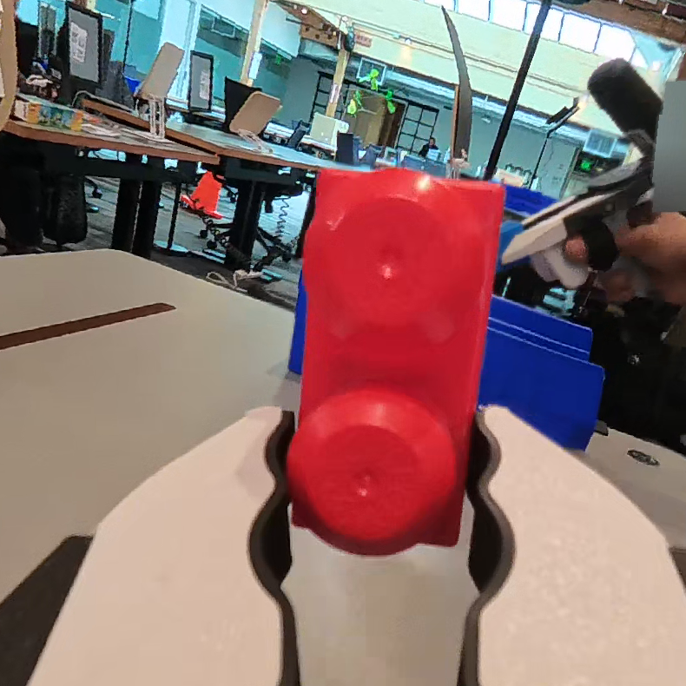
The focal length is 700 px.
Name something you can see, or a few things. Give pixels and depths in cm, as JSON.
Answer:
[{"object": "red block", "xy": [395, 348], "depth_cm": 10.9}]

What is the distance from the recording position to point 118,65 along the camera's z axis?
4.579 meters

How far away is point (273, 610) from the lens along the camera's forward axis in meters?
0.078

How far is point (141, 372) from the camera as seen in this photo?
56.7 centimetres

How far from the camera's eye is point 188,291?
0.851 meters
